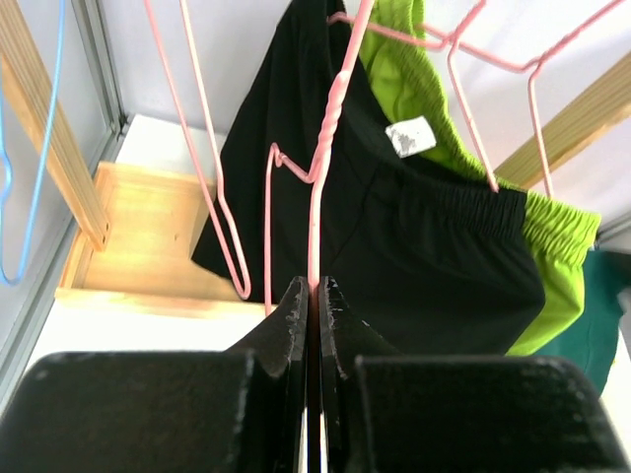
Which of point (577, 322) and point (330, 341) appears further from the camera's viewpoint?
point (577, 322)

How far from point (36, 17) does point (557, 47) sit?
1.916 feet

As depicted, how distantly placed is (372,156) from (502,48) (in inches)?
15.58

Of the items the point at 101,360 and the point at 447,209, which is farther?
the point at 447,209

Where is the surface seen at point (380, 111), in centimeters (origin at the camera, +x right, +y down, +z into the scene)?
(6.5, -13.9, 41.1)

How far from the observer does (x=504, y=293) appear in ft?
1.051

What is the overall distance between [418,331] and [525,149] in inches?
9.89

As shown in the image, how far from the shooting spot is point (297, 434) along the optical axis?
0.197ft

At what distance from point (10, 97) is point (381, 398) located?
41.9cm

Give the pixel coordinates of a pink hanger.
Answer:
[330,118]

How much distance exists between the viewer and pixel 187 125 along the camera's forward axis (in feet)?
2.538

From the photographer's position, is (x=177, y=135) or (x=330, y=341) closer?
(x=330, y=341)

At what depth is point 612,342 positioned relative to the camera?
0.640m

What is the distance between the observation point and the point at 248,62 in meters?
0.640

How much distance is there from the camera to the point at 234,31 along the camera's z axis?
0.593m

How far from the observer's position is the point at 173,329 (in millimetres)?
589

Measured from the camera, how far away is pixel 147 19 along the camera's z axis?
1.917 feet

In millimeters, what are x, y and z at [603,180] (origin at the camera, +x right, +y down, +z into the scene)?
(636, -135, 842)
